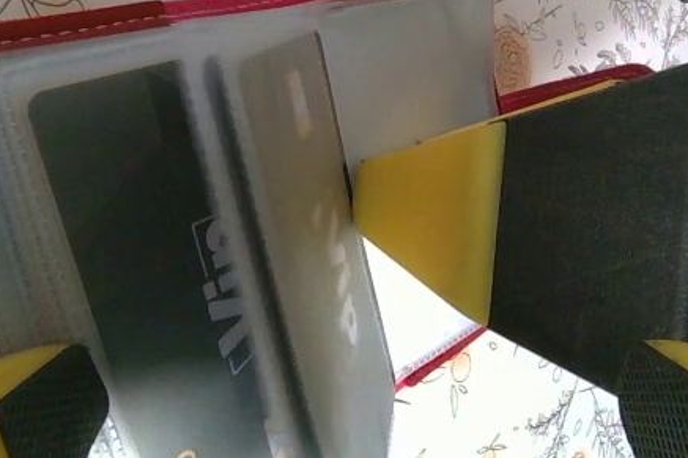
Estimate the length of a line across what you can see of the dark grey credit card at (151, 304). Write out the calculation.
Actual size ≈ 2.5 cm
Edge pixels: (94, 321), (237, 280)
Size in pixels = √((237 − 94)² + (321 − 280)²) = 149 px
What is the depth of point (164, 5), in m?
0.115
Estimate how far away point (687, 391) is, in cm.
7.7
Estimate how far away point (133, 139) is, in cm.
9.5
